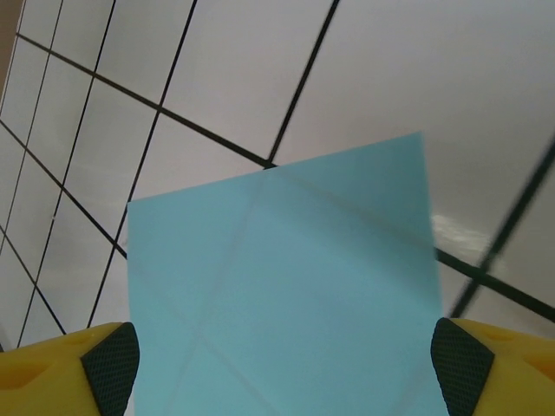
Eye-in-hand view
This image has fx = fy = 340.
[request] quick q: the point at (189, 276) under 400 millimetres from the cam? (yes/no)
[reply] Yes
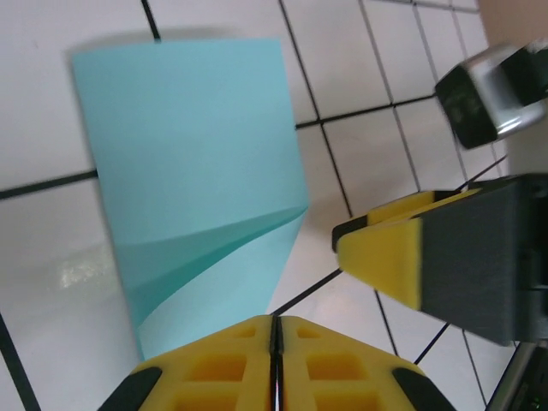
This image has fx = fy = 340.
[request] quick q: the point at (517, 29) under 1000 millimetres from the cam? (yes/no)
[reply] Yes
